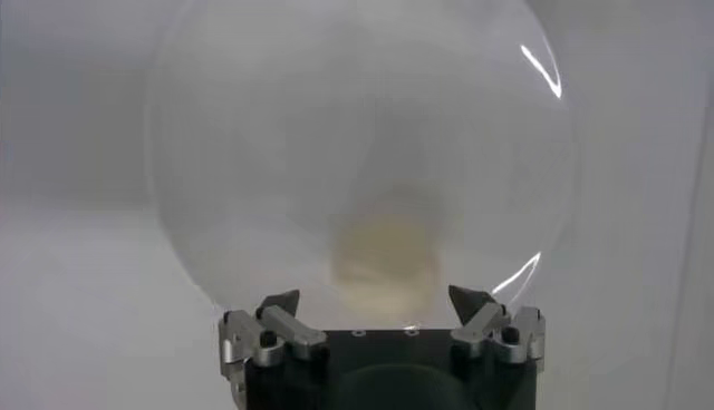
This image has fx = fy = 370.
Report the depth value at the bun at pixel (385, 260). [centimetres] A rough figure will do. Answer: The camera is 29 centimetres from the bun at pixel (385, 260).
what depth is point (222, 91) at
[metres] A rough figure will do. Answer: It's about 0.24 metres away.
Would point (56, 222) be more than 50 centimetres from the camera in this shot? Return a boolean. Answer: false
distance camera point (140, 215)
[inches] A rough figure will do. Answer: 10 inches, roughly.
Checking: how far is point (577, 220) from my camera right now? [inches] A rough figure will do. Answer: Roughly 13 inches.
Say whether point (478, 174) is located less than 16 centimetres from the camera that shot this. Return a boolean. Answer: false
